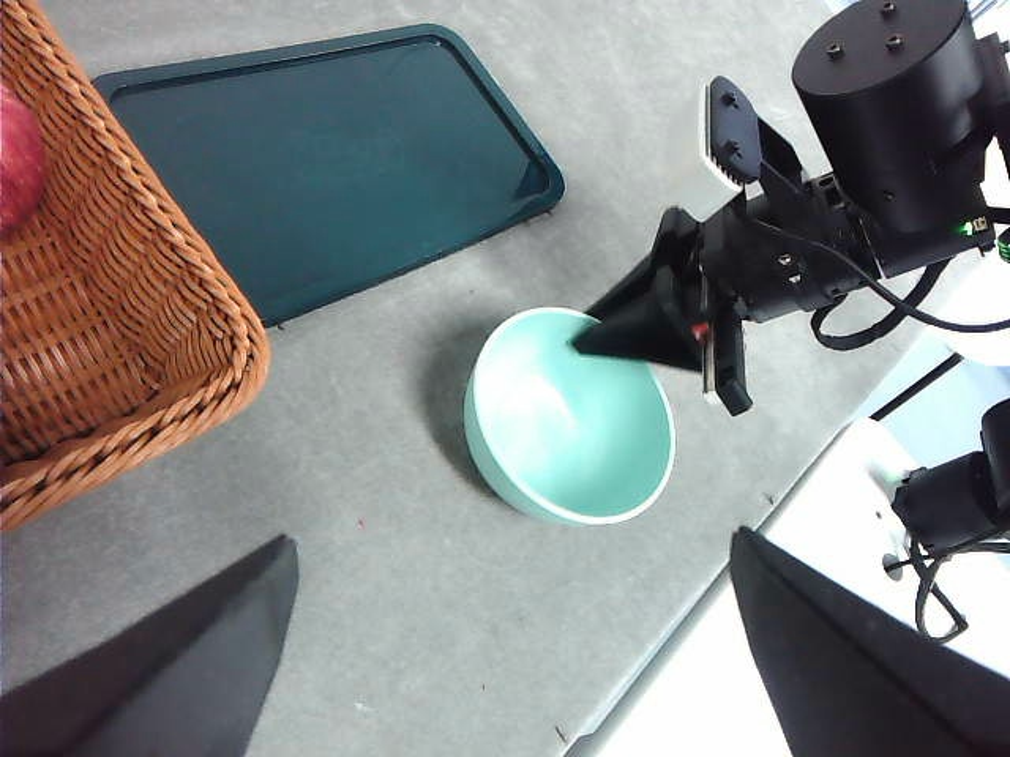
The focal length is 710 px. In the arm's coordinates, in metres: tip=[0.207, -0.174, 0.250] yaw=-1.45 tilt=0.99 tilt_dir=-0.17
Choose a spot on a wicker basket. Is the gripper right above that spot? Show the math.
Wicker basket: at (134, 346)
Where the gripper would land: (301, 721)
Offset right in the image ≈ -0.101 m
Offset up in the image ≈ 0.148 m
Image right, in the arm's axes = (cos(yaw), sin(yaw)) = (cos(-1.45), sin(-1.45)) = (0.121, -0.993)
Image up, in the arm's axes = (-sin(yaw), cos(yaw)) = (0.993, 0.121)
Move = offset right * image right + offset up * image up = -0.101 * (0.121, -0.993) + 0.148 * (0.993, 0.121) = (0.135, 0.118) m
Goal = tip + move = (0.207, -0.174) + (0.135, 0.118) = (0.342, -0.056) m
Distance to move = sqrt(0.135^2 + 0.118^2) = 0.179 m
Lined up (within 0.02 m)? 0.179 >= 0.02, so no
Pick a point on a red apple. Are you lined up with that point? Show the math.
Red apple: at (22, 153)
Where the gripper would land: (301, 721)
Offset right in the image ≈ -0.150 m
Offset up in the image ≈ 0.185 m
Image right, in the arm's axes = (cos(yaw), sin(yaw)) = (cos(-1.45), sin(-1.45)) = (0.121, -0.993)
Image up, in the arm's axes = (-sin(yaw), cos(yaw)) = (0.993, 0.121)
Move = offset right * image right + offset up * image up = -0.150 * (0.121, -0.993) + 0.185 * (0.993, 0.121) = (0.166, 0.171) m
Goal = tip + move = (0.207, -0.174) + (0.166, 0.171) = (0.373, -0.003) m
Distance to move = sqrt(0.166^2 + 0.171^2) = 0.238 m
Lined up (within 0.02 m)? 0.238 >= 0.02, so no
